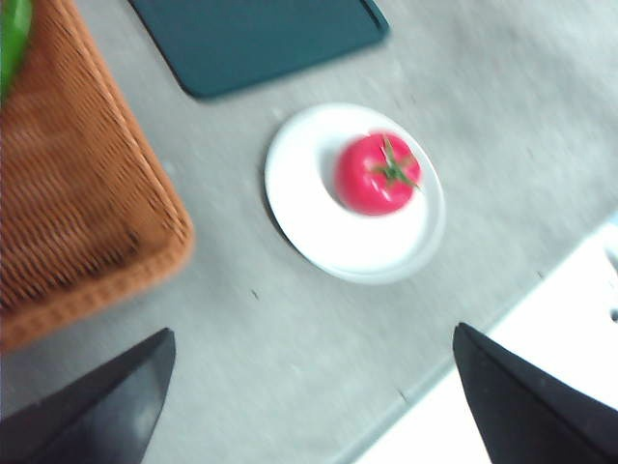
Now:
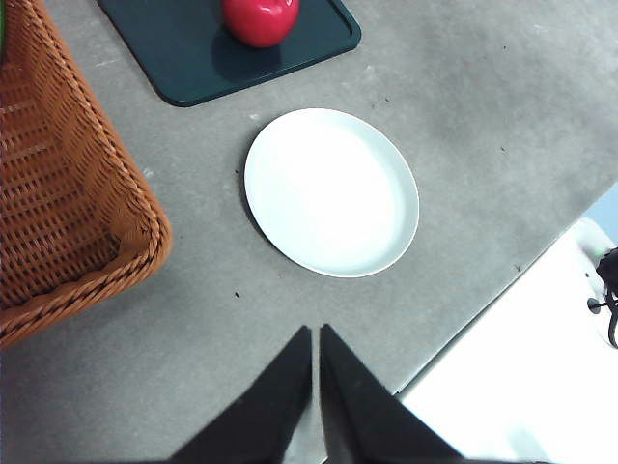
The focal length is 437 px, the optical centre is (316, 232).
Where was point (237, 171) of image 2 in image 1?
[258, 168]
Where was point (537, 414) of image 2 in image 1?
hidden
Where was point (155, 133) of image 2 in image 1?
[177, 127]
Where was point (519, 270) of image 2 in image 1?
[541, 275]
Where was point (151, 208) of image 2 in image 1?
[172, 205]
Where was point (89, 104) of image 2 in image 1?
[112, 98]
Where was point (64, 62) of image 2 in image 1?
[88, 53]
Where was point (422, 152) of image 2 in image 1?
[446, 152]
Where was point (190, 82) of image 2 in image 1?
[213, 76]
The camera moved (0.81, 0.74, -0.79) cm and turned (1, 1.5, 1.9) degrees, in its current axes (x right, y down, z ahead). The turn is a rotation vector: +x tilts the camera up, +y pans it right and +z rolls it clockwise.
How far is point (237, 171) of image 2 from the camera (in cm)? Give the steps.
In image 1: (258, 168)
Lens distortion: small
Corrected for the turn = (258, 168) rotated by (-1, -1.5, -1.9) degrees = (244, 178)
Disparity in x = 244 − 237 = 7 px, too small to triangulate
Depth by eye ≈ 43.2 cm
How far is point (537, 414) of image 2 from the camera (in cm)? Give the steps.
In image 1: hidden, so can't triangulate
Depth by eye ≈ 43.8 cm
